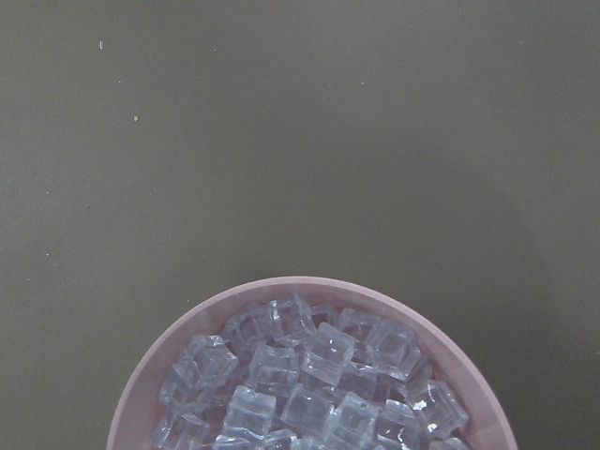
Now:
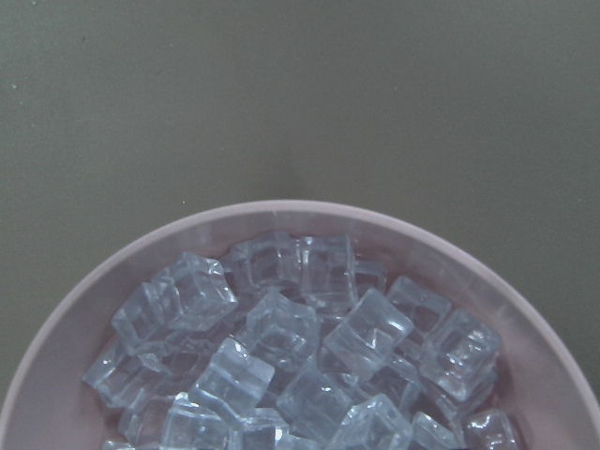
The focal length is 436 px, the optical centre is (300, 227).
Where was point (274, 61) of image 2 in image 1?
[224, 183]
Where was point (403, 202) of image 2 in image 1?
[342, 254]
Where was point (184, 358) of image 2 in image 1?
[213, 409]
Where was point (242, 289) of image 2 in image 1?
[238, 349]
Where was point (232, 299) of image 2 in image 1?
[233, 357]
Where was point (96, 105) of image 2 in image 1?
[108, 250]
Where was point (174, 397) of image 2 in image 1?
[215, 439]
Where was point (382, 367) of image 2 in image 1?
[344, 373]
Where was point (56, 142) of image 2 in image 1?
[87, 285]
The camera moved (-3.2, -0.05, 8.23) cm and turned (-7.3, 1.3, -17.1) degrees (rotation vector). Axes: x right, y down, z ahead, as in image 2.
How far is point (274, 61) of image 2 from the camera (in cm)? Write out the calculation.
Same point in image 1: (224, 183)
Lens distortion: small
Corrected for the turn = (224, 183) rotated by (7.3, -1.3, 17.1) degrees = (237, 104)
Disparity in y = 104 - 61 = 43 px
Pixels from centre = 104 - 227 = -123 px
Depth = (focal length · move down - pixels from centre · move ahead) / disparity = (436 · (-0.05) - (-123) · 8.23) / 43 = (-21.8 - (-1012.29)) / 43 = 990.49 / 43 = 23.0 cm
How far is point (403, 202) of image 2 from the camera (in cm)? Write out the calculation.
Same point in image 1: (342, 254)
Lens distortion: small
Corrected for the turn = (342, 254) rotated by (7.3, -1.3, 17.1) degrees = (331, 209)
Disparity in x = 331 - 403 = -72 px
Pixels from centre = 331 - 300 = 31 px
Depth = (focal length · move right - pixels from centre · move ahead) / disparity = (436 · (-3.2) - 31 · 8.23) / (-72) = (-1395.2 - 255.13) / (-72) = -1650.33 / (-72) = 22.9 cm
